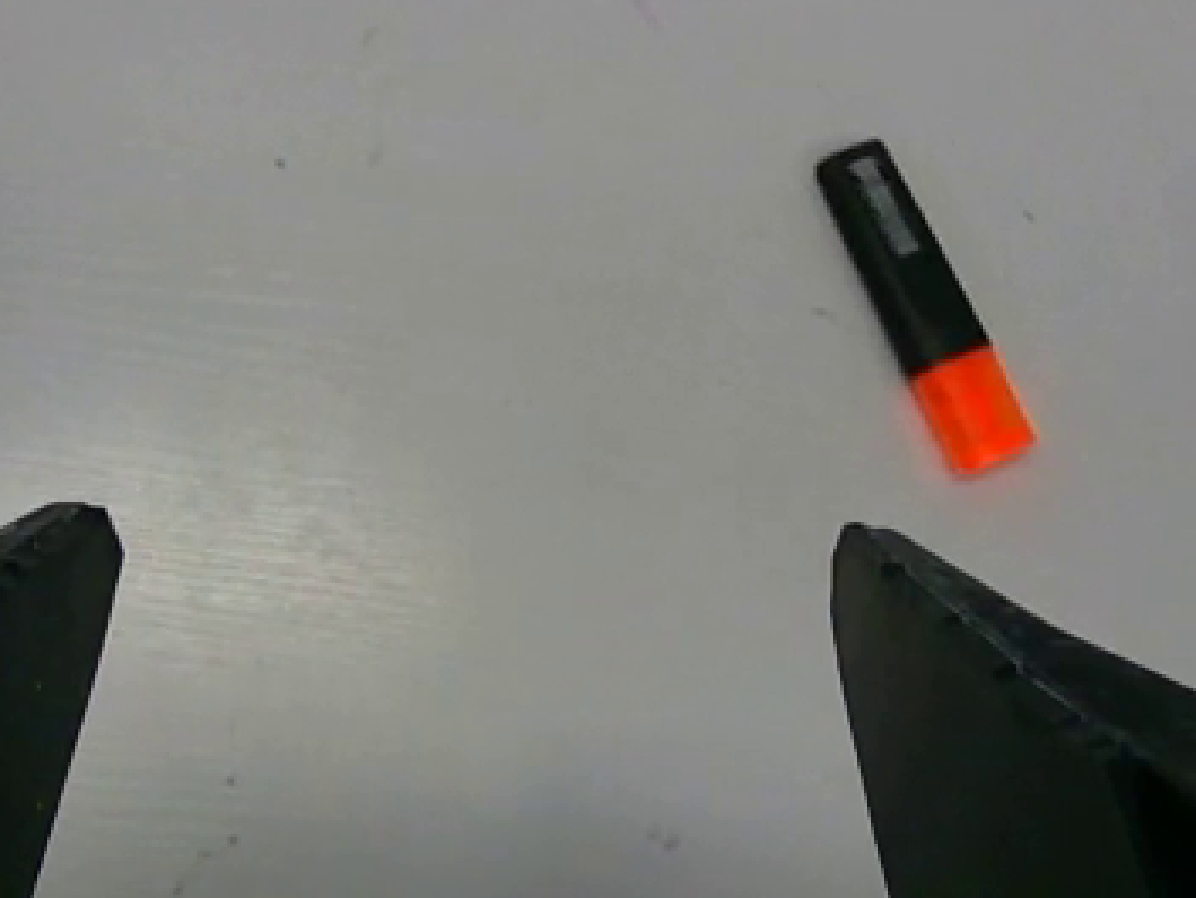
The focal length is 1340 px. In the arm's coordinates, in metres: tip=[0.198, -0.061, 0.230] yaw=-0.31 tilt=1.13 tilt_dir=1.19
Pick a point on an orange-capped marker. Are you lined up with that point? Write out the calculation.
Orange-capped marker: pixel (960, 384)
Spot straight below the gripper: (381, 657)
Offset right in the image ≈ 0.165 m
Offset up in the image ≈ 0.079 m
Image right, in the arm's axes = (cos(yaw), sin(yaw)) = (cos(-0.31), sin(-0.31)) = (0.952, -0.305)
Image up, in the arm's axes = (-sin(yaw), cos(yaw)) = (0.305, 0.952)
Move = offset right · image right + offset up · image up = 0.165 · (0.952, -0.305) + 0.079 · (0.305, 0.952) = (0.181, 0.025) m
Target = tip + move = (0.198, -0.061) + (0.181, 0.025) = (0.379, -0.036) m
Distance to move = √(0.181² + 0.025²) = 0.183 m
Lined up (within 0.02 m)? 0.183 ≥ 0.02, so no
